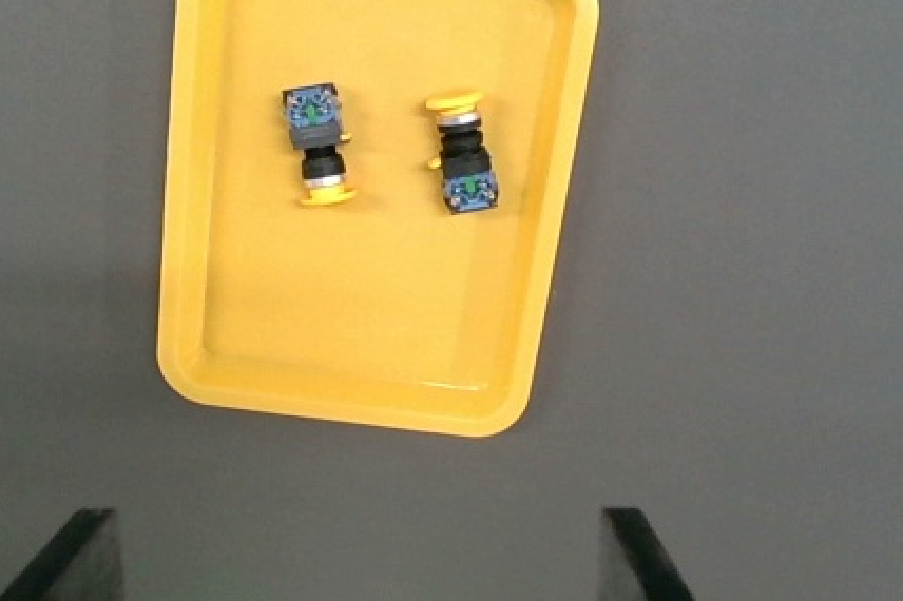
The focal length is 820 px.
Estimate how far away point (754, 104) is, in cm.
55.6
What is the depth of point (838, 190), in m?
0.571
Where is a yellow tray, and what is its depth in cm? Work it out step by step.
Pixel: (380, 308)
Edges: (168, 150), (564, 203)
Size in pixels = sqrt((564 - 168)^2 + (203 - 150)^2) = 400 px
Actual size: about 26.6 cm
Depth = focal length * actual size / size in pixels = 820 * 26.6 / 400 = 54.5 cm
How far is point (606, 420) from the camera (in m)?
0.618
